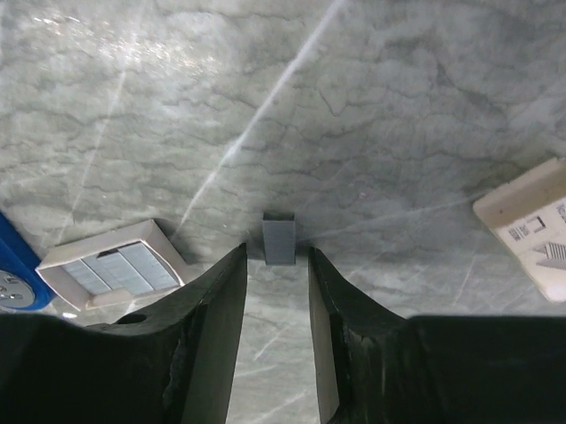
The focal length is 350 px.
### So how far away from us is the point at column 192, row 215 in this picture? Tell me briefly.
Looks like 14.2 cm.

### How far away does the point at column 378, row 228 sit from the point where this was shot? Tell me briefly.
Roughly 14.0 cm from the viewpoint.

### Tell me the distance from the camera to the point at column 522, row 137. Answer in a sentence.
I'd estimate 11.2 cm.

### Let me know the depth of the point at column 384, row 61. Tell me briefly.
Roughly 10.0 cm from the viewpoint.

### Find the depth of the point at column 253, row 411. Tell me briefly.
About 25.6 cm.

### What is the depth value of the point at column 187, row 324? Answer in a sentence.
The depth is 7.1 cm.

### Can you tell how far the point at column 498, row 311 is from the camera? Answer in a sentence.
It's about 16.7 cm away.

